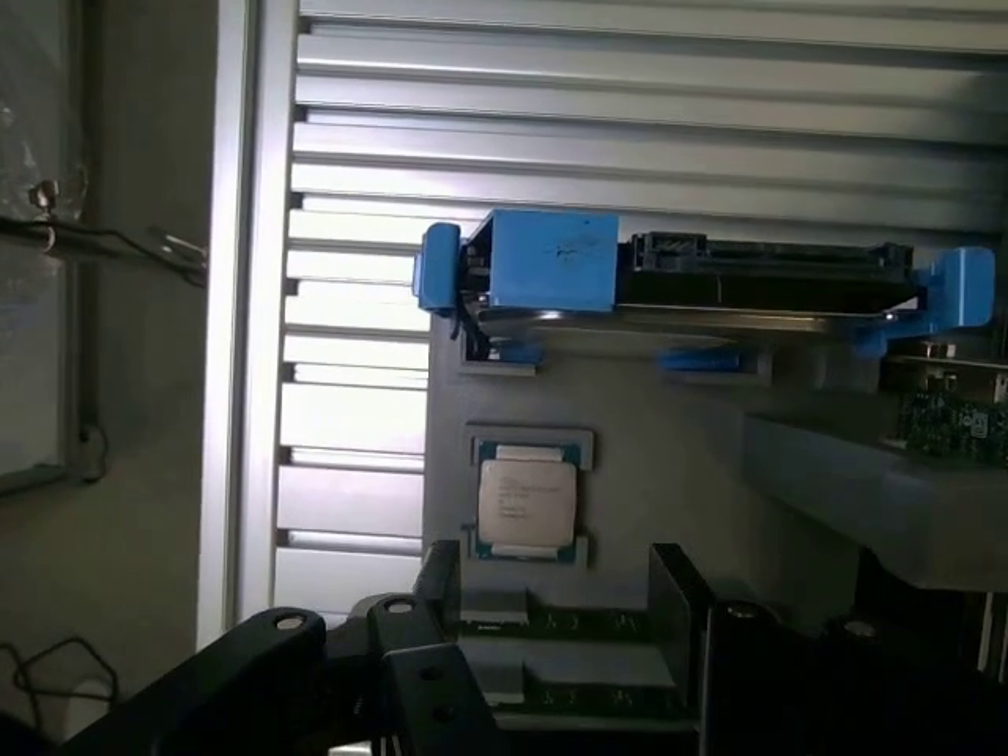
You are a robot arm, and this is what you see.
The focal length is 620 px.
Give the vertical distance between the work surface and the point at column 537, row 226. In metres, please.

It's 0.160m up.

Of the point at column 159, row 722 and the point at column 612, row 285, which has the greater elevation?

The point at column 159, row 722 is higher.

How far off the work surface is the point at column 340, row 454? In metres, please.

It's 0.000m up.

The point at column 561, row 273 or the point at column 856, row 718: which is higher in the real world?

The point at column 856, row 718 is higher.

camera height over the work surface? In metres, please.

It's 0.289m up.

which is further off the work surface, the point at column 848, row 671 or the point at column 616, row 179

It's the point at column 848, row 671.

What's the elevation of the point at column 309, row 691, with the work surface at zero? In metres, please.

It's 0.198m up.

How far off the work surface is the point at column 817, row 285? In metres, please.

Its height is 0.155m.

